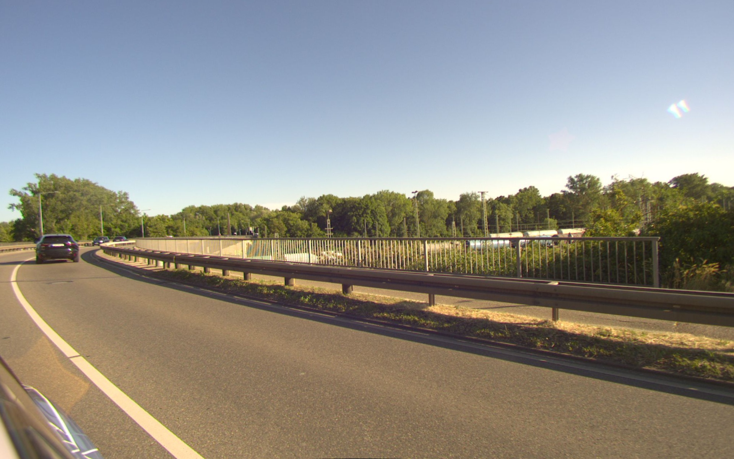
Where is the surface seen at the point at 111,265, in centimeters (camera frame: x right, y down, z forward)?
(-1245, 181, 1901)

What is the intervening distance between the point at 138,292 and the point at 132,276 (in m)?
4.83

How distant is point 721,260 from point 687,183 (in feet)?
6.75

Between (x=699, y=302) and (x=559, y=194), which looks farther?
(x=559, y=194)

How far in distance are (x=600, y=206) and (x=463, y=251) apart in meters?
5.29

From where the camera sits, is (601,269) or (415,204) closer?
(601,269)

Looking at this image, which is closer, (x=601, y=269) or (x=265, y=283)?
(x=601, y=269)

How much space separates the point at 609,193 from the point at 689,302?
29.5ft

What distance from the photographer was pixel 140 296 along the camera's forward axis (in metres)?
9.17

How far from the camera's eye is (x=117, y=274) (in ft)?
48.8

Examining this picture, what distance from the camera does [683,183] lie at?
779 centimetres

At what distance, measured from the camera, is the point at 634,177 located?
1180 centimetres

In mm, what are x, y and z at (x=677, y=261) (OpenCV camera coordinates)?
(5784, 597, 6982)

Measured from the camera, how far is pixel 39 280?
13.4 meters

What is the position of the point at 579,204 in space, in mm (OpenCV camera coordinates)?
(6572, -712, 11502)

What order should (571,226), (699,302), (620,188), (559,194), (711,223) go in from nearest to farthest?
(699,302), (711,223), (620,188), (559,194), (571,226)

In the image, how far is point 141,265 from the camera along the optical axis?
56.4 ft

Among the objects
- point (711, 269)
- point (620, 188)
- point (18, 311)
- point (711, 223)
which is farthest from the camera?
point (620, 188)

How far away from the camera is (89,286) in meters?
11.5

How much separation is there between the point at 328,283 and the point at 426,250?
261cm

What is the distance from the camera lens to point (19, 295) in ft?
31.9

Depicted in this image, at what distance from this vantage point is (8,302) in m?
8.69

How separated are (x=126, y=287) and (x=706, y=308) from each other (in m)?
12.4
